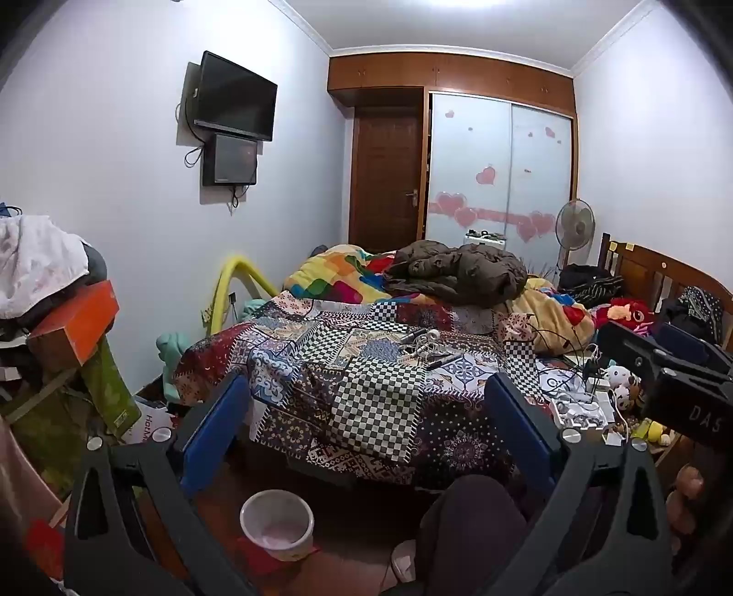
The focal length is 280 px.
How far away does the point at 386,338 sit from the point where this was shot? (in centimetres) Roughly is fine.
84 cm.
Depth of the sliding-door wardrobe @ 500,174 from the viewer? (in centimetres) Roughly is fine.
223 cm.
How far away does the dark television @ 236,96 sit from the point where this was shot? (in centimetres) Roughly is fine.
114 cm.
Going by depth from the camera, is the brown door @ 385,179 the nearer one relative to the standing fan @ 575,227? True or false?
False.
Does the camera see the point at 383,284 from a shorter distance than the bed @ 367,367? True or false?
False.
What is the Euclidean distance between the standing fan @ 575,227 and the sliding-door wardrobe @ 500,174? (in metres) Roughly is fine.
0.88 m.
